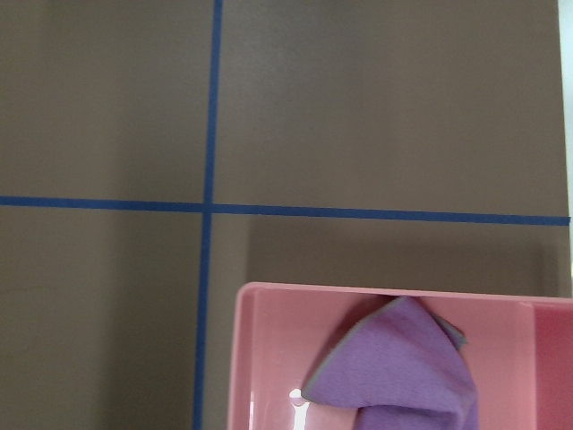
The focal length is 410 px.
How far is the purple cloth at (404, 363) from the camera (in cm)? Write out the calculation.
Actual size ~ 13.9 cm
Edge pixels: (322, 363), (464, 363)
Apparent size = 464 - 322 = 142 px
Depth = focal length * actual size / apparent size = 410 * 13.9 / 142 = 40.1 cm
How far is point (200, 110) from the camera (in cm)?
46.4
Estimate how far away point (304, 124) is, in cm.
46.6
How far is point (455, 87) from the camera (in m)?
0.476
